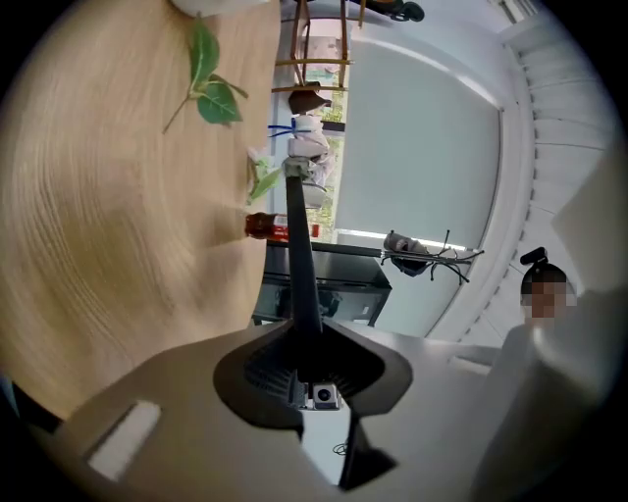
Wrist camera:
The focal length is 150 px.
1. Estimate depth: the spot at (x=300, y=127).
about 0.790 metres
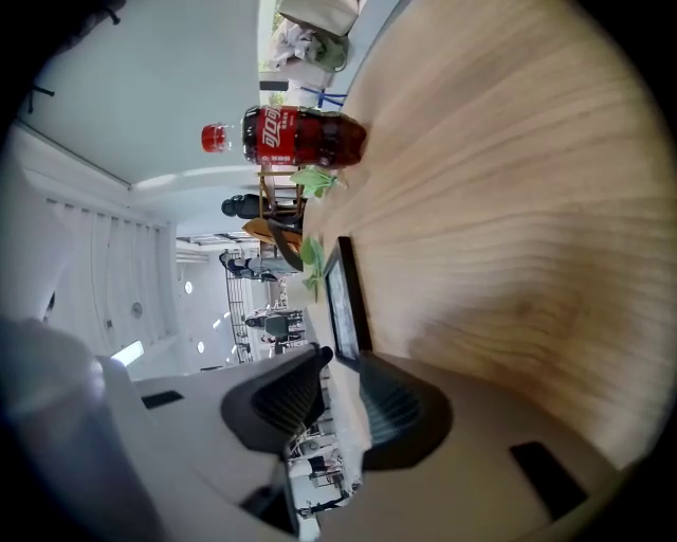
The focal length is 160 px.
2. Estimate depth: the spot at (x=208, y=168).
about 1.178 metres
